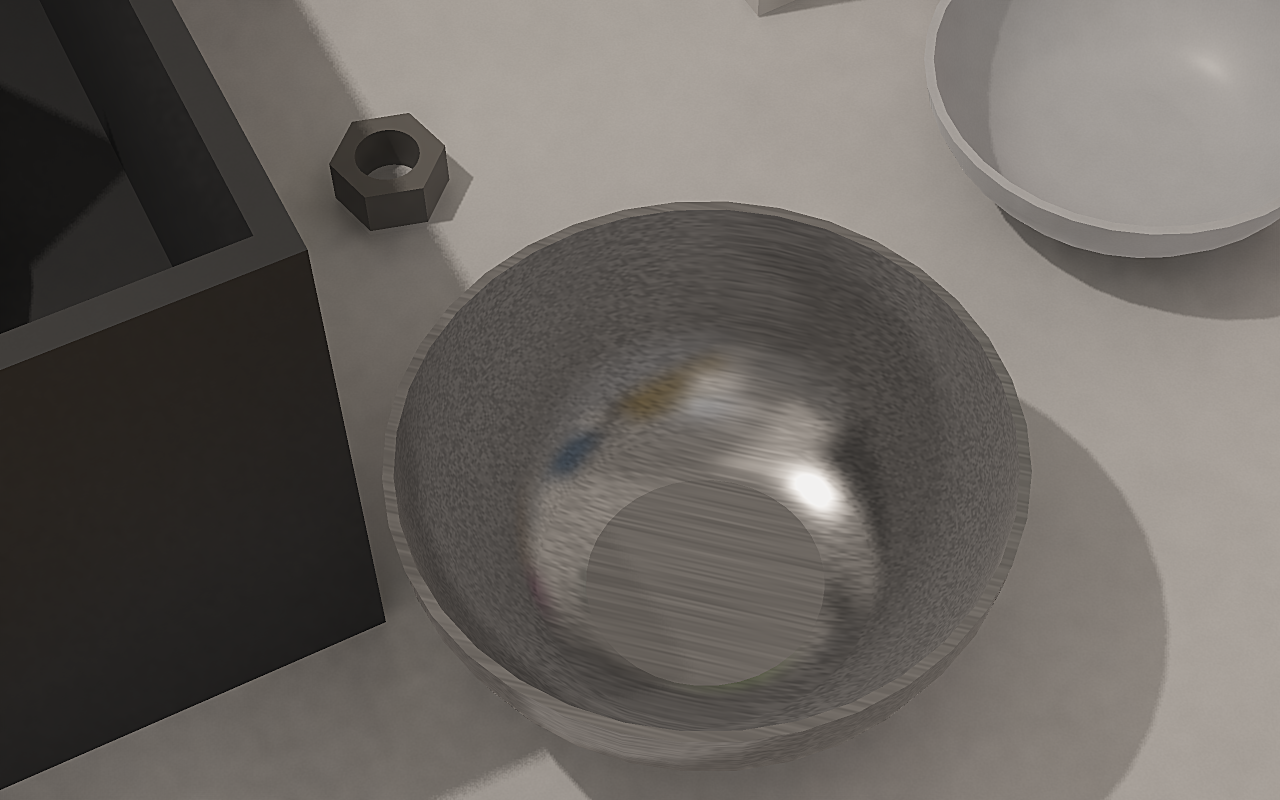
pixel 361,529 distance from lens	64.9 cm
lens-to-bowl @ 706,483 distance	71.1 cm
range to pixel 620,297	70.3 cm
